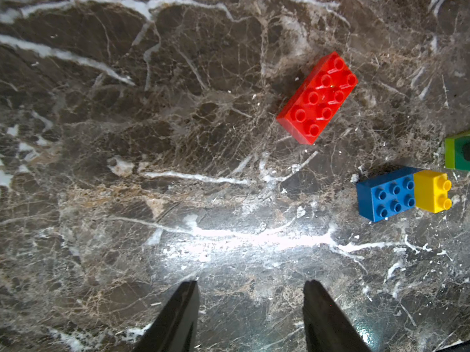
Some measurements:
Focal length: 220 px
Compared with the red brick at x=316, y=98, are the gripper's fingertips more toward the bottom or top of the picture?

bottom

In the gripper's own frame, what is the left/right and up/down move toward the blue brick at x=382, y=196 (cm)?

12.0 centimetres to the right / 2.7 centimetres down

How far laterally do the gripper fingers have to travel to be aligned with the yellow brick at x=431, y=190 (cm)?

16.0 centimetres to the right

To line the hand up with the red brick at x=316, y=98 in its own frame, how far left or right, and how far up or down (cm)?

5.1 centimetres to the right / 5.4 centimetres up

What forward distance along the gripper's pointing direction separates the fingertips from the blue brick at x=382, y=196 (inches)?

4.2 inches

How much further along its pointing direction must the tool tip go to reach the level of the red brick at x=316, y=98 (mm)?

111 millimetres

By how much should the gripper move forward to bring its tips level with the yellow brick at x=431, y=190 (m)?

0.105 metres

